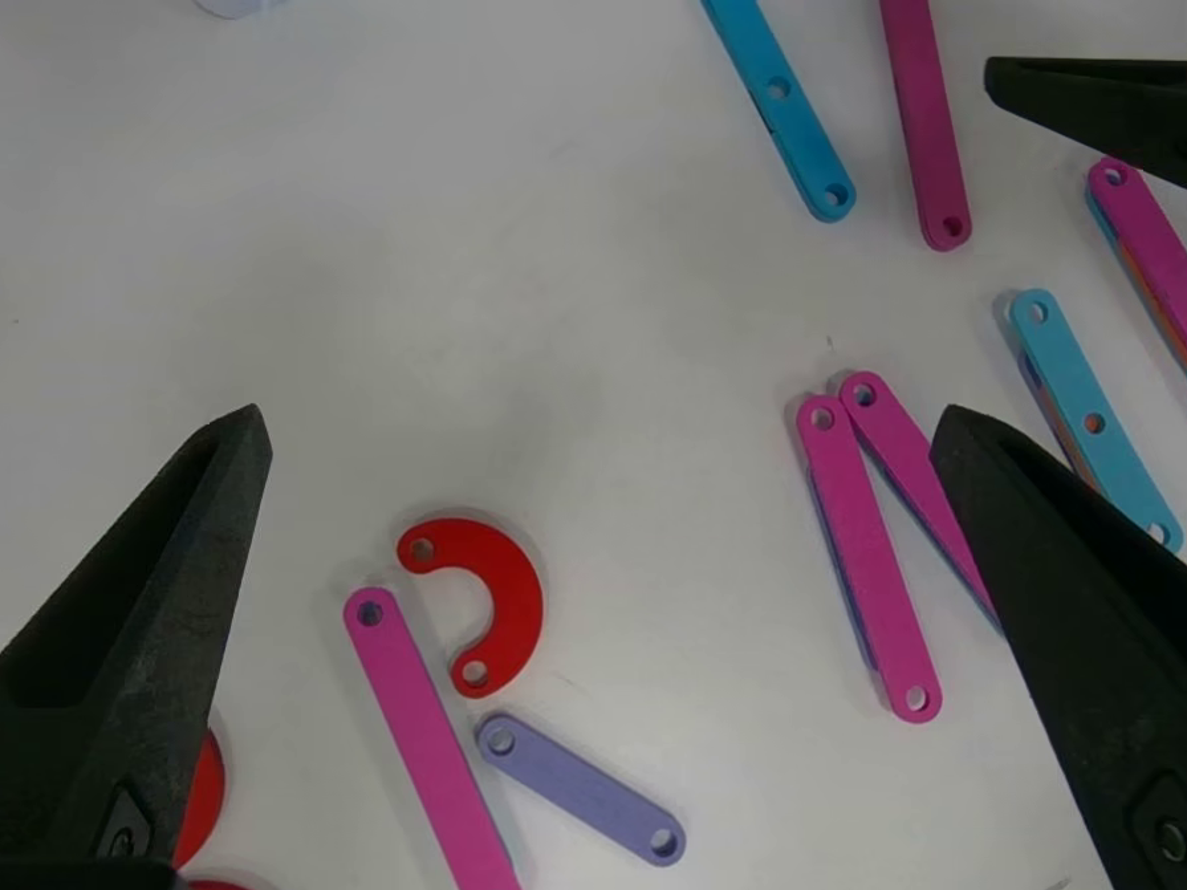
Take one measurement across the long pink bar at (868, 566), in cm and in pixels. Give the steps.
True span ≈ 13.0 cm
Opposite edges: (812, 397), (920, 721)
Span in the image = √((920 - 812)² + (721 - 397)²) = 342 px
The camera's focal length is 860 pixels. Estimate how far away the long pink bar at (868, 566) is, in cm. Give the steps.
Depth = focal length · true span / span in the image = 860 · 13.0 / 342 = 32.7 cm
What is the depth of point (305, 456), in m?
0.33
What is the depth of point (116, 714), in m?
0.08
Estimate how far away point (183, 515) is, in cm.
9.9
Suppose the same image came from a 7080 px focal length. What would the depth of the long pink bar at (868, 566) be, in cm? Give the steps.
Depth = focal length · true span / span in the image = 7080 · 13.0 / 342 = 269.1 cm
